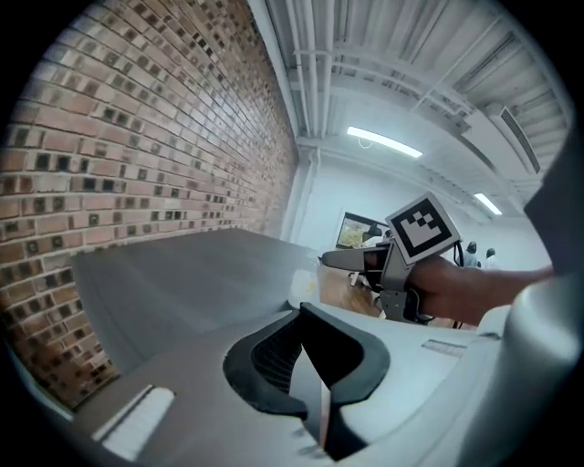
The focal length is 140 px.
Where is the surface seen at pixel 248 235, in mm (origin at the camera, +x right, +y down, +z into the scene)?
(-371, 9, 1068)

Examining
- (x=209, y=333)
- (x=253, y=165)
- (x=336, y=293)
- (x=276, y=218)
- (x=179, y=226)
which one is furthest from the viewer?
(x=276, y=218)

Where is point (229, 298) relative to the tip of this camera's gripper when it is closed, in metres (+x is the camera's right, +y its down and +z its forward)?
(-0.190, 0.125, 0.232)

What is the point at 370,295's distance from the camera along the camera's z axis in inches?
88.20

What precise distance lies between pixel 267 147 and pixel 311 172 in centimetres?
169.9

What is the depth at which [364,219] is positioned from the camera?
3.240 meters

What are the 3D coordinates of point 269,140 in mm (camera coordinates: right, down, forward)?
(-292, -1086, 1383)

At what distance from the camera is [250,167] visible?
1.217m

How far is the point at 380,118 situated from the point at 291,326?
9.387 ft

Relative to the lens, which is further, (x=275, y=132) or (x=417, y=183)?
(x=417, y=183)

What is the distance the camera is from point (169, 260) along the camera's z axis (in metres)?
0.401

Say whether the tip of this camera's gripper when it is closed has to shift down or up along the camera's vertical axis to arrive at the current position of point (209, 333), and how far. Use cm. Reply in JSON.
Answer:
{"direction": "down", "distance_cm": 14.7}

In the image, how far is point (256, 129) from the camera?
1.072 metres

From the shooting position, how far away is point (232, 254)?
2.081ft

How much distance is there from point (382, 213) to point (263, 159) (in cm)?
305.5

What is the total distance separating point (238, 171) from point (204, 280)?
982 mm

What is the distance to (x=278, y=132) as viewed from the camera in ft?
5.039

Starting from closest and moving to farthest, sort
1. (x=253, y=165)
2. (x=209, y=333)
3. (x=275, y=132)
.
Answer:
(x=209, y=333)
(x=253, y=165)
(x=275, y=132)

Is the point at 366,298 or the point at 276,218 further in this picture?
the point at 276,218

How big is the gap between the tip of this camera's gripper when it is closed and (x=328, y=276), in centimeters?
283.0

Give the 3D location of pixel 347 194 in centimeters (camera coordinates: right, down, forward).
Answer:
(124.6, -95.8, 311.9)

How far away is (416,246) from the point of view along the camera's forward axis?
0.381ft

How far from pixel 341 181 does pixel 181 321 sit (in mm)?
3495

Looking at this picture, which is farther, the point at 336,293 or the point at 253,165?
the point at 336,293

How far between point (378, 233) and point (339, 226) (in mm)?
896

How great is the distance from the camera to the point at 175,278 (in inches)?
12.95

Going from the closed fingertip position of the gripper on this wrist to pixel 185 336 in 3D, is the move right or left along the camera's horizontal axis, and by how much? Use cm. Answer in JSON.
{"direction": "left", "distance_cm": 21.9}
